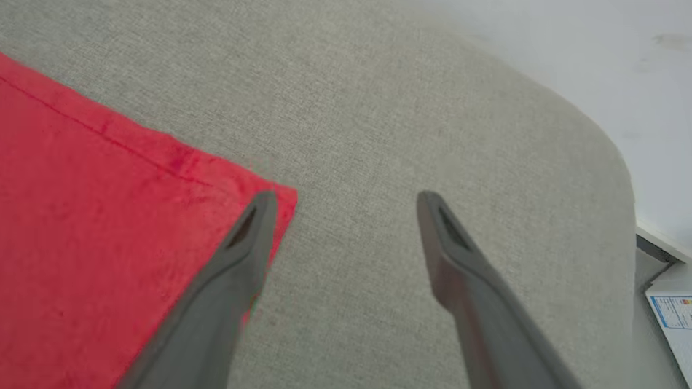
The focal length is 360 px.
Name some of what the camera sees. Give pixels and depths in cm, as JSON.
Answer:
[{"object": "blue label", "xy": [685, 312], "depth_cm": 77.1}]

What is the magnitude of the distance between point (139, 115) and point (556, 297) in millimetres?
300

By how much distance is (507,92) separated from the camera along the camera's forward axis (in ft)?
1.019

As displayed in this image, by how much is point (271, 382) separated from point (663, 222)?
2.690ft

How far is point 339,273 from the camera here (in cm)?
21.0

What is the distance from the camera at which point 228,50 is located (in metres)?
0.225

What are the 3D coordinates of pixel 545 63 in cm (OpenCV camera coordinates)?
(27.5, -18.2, 48.5)

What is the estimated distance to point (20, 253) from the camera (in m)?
0.162

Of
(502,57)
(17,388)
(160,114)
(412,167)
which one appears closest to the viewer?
(17,388)

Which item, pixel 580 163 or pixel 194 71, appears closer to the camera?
pixel 194 71

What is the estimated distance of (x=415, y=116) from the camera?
26.1 centimetres

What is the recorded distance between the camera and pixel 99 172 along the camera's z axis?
0.181m

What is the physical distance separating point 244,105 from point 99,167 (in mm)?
86

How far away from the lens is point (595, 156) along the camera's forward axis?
333 mm

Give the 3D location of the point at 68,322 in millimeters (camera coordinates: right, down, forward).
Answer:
(-128, 59, 161)

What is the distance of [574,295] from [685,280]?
78.1 cm

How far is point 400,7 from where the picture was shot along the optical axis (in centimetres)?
30.4

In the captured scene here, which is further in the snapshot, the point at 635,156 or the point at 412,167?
the point at 635,156
